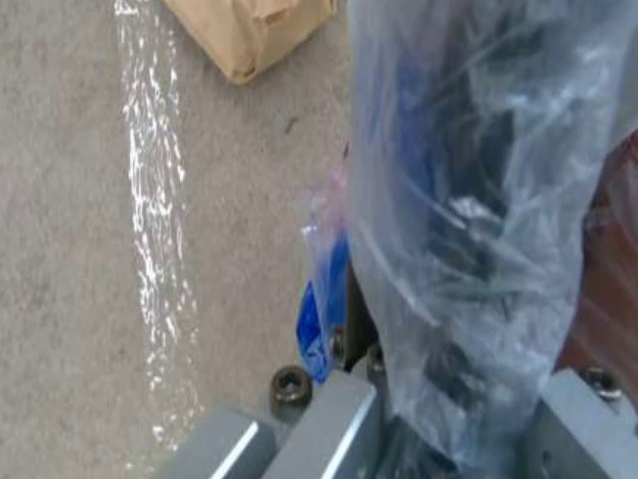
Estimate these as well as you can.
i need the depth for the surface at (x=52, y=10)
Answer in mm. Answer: 376 mm
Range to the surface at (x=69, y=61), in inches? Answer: 14.9 in
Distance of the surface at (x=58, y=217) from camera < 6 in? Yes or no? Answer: no
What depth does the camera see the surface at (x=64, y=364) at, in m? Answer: 0.387 m
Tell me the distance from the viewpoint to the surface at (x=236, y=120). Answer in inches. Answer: 15.6 in
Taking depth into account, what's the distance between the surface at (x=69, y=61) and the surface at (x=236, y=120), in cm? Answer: 12.5 cm
